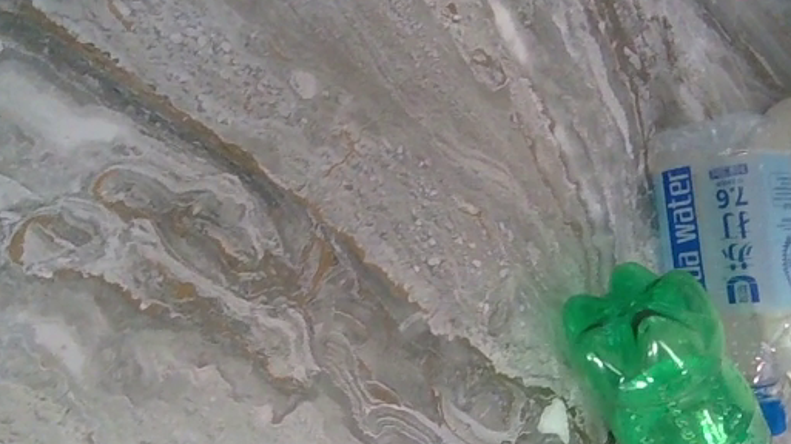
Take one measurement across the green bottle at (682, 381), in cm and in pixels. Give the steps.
True size ≈ 5.4 cm
Edges: (608, 423), (724, 359)
Size in pixels = √((724 - 608)² + (423 - 359)²) = 132 px
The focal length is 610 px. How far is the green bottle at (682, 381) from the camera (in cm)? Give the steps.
Depth = focal length · true size / size in pixels = 610 · 5.4 / 132 = 25.0 cm
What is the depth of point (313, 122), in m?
0.21
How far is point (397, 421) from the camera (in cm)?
22.3
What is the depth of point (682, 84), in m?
0.36
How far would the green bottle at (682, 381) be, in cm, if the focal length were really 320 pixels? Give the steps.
Depth = focal length · true size / size in pixels = 320 · 5.4 / 132 = 13.1 cm
